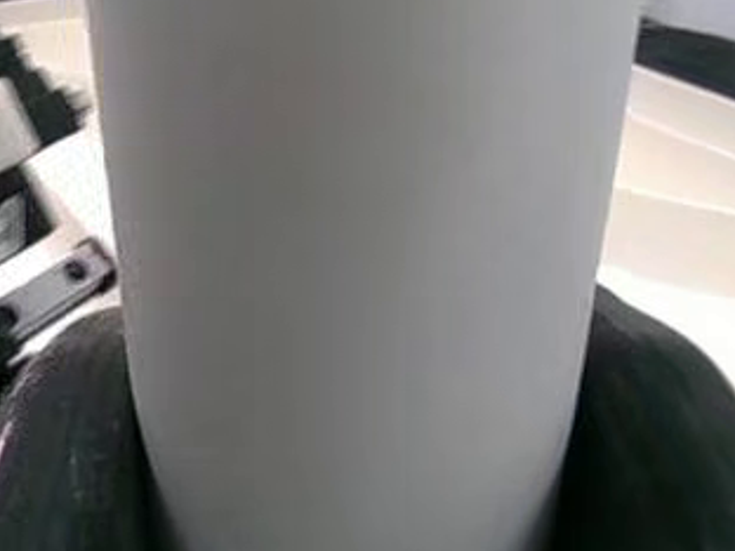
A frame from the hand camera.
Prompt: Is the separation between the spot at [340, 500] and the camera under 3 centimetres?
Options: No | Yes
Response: No

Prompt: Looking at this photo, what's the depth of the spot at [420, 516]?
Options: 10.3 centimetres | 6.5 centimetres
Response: 6.5 centimetres

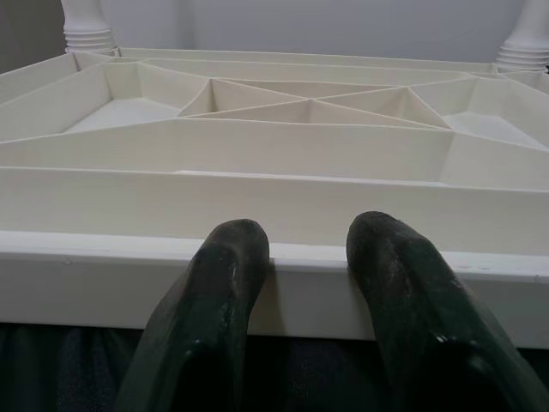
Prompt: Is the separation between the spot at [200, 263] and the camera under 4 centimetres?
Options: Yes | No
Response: No

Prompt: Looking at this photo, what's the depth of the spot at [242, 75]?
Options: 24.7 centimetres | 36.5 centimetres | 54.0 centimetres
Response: 36.5 centimetres

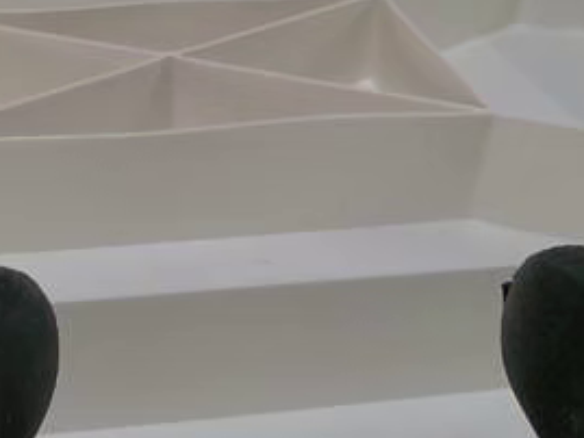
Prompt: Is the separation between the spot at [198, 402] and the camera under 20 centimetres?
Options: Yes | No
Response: Yes

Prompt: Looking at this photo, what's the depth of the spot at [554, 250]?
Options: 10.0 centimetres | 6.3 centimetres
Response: 10.0 centimetres

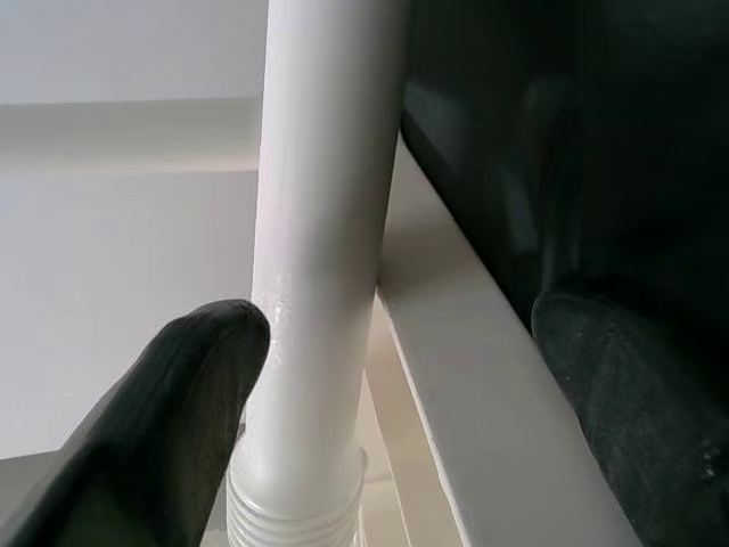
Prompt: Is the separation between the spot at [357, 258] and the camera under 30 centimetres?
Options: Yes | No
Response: Yes

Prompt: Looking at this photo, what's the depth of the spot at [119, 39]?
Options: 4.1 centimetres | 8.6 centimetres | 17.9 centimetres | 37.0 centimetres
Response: 37.0 centimetres

